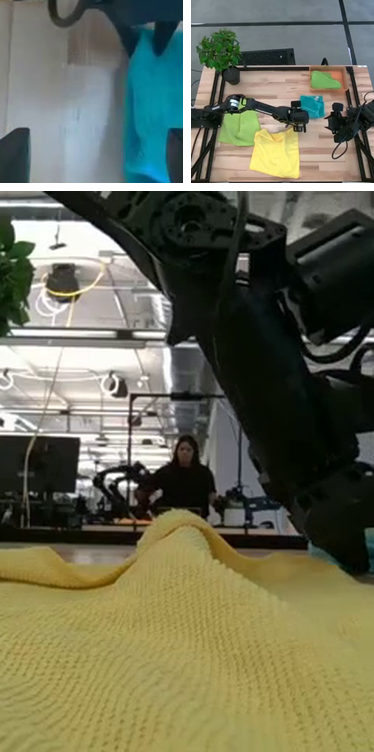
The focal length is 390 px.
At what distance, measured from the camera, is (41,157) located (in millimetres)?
271

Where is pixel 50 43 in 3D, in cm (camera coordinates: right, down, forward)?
(-3.2, -3.7, 29.4)

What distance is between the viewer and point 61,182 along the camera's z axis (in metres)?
0.271

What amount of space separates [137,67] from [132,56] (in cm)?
1.2

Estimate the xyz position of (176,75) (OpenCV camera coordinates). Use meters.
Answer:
(0.065, -0.012, 0.303)

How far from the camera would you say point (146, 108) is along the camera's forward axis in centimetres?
28.3

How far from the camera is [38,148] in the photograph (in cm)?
27.2

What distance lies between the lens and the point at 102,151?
286 millimetres

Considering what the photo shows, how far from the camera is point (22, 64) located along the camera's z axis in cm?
28.3

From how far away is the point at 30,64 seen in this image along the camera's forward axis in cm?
28.5

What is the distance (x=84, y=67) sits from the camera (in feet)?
0.977

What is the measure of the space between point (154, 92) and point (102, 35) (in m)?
0.062

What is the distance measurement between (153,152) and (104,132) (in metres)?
0.040

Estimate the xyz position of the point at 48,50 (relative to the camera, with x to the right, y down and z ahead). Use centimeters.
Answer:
(-3.3, -3.1, 29.2)

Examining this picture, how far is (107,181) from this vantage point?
0.923 ft
